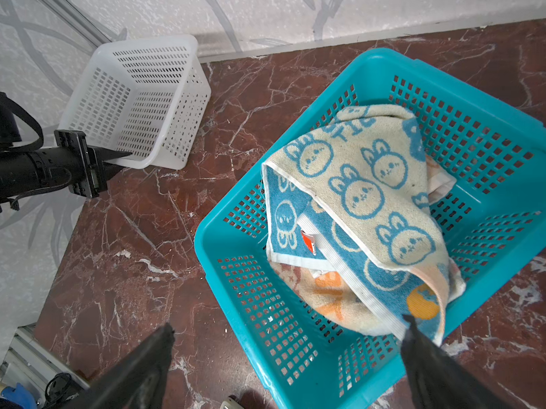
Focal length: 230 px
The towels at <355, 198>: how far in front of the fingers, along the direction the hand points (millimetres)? 182 millimetres along the approach axis.
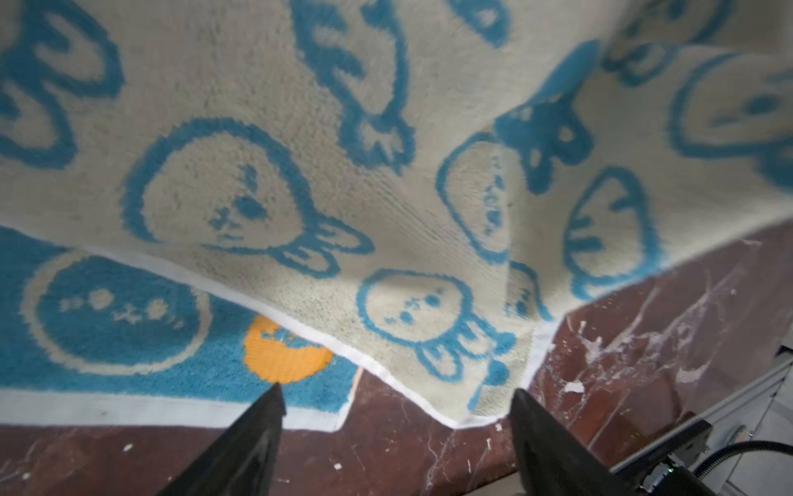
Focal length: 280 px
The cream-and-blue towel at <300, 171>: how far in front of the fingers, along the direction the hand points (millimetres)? 41 millimetres along the approach axis.
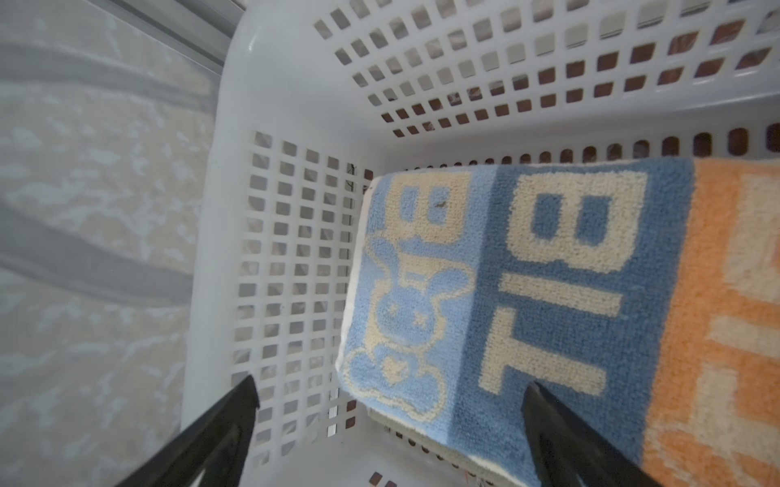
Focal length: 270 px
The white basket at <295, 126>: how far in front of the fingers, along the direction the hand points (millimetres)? 101 millimetres along the approach axis.
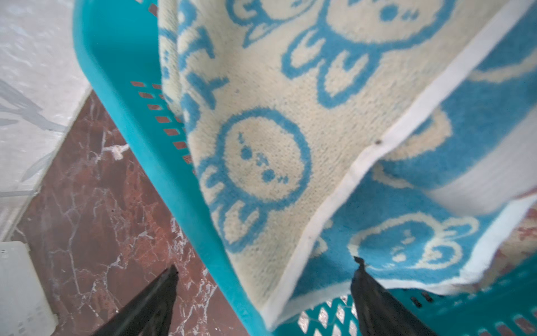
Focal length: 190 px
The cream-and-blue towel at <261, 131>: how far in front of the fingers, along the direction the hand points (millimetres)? 27 millimetres along the approach axis.
